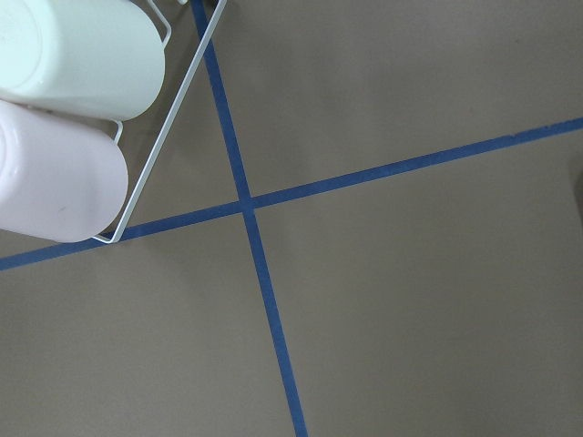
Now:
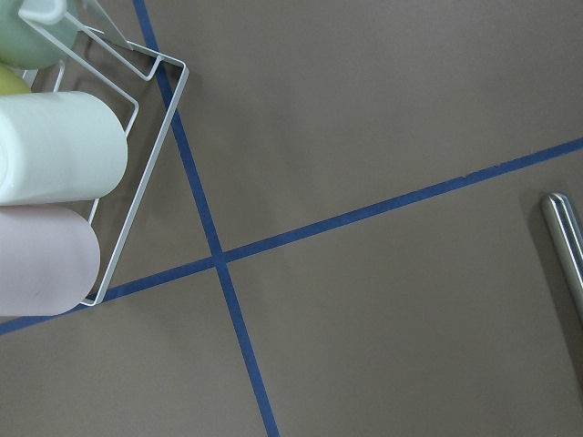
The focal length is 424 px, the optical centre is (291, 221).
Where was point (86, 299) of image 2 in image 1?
[102, 236]
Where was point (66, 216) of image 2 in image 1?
[94, 132]
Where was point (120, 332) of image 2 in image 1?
[137, 274]
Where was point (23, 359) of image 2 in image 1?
[30, 295]
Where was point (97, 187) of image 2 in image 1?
[131, 101]
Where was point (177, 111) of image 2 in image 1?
[211, 41]
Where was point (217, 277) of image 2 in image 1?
[243, 223]
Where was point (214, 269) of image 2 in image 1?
[241, 214]
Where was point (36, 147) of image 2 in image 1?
[73, 40]
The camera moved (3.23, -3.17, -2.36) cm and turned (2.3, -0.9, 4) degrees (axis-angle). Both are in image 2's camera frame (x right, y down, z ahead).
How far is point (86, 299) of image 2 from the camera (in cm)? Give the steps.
In image 1: (102, 236)
Lens distortion: small
With the camera's turn undone = (102, 236) rotated by (-2.3, 0.9, -4) degrees = (111, 266)
Shift in y = 266 - 299 = -33 px
Pixels from centre = 266 - 221 = 45 px
Depth = (focal length * move down - pixels from centre * move ahead) / shift = (424 * (-3.17) - 45 * (-2.36)) / (-33) = (-1344.08 - (-106.2)) / (-33) = -1237.88 / (-33) = 37.5 cm
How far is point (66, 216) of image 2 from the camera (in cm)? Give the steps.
In image 1: (94, 132)
Lens distortion: small
With the camera's turn undone = (94, 132) rotated by (-2.3, 0.9, -4) degrees = (98, 164)
Shift in y = 164 - 216 = -52 px
Pixels from centre = 164 - 221 = -57 px
Depth = (focal length * move down - pixels from centre * move ahead) / shift = (424 * (-3.17) - (-57) * (-2.36)) / (-52) = (-1344.08 - 134.52) / (-52) = -1478.6 / (-52) = 28.4 cm
